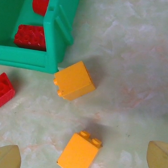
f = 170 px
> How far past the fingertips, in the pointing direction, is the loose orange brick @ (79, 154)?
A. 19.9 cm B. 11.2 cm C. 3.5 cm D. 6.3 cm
D. 6.3 cm
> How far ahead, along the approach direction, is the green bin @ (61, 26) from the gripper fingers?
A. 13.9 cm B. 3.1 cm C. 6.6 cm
A. 13.9 cm
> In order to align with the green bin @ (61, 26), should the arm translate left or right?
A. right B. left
B. left
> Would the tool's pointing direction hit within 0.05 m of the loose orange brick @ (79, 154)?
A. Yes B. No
B. No
